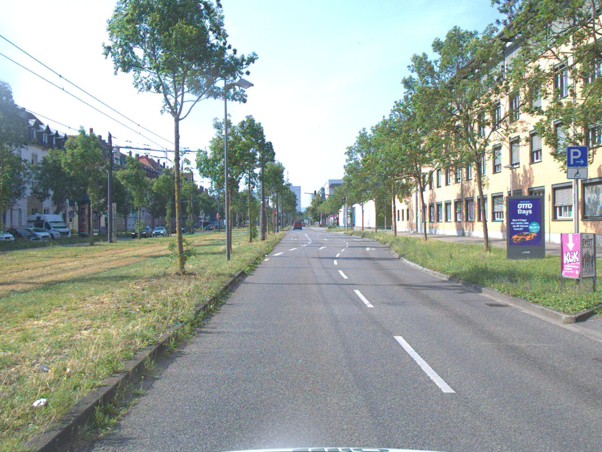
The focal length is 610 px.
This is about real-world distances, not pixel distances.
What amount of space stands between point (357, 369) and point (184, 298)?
17.2 ft

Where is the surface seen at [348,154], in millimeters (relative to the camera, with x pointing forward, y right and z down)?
(55664, 4389, -6238)

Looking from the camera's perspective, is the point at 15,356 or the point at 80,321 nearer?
the point at 15,356

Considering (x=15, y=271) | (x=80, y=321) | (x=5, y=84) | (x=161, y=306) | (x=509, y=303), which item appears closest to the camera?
(x=80, y=321)

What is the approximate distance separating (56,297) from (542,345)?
935cm

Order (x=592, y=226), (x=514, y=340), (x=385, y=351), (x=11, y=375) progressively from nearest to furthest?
(x=11, y=375)
(x=385, y=351)
(x=514, y=340)
(x=592, y=226)

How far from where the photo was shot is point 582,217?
32.6 meters

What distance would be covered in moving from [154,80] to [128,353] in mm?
10176

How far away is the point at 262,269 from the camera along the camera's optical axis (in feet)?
67.2

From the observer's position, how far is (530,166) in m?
39.5

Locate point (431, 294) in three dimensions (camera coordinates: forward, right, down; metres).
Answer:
(13.86, 2.98, 1.49)

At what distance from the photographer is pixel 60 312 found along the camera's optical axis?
10.1 m

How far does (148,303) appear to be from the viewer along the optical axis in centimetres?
1070

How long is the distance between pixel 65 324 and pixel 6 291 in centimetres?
677

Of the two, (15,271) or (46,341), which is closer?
(46,341)

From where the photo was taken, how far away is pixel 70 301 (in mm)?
11217

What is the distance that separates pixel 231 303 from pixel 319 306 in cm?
172

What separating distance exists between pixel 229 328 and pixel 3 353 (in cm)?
311

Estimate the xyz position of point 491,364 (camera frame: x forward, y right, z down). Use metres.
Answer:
(6.93, 2.17, 1.51)

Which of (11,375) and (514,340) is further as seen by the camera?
(514,340)

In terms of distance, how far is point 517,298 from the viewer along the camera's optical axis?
12365 millimetres

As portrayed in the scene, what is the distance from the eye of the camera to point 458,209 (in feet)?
193

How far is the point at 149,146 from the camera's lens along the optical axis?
47667 mm
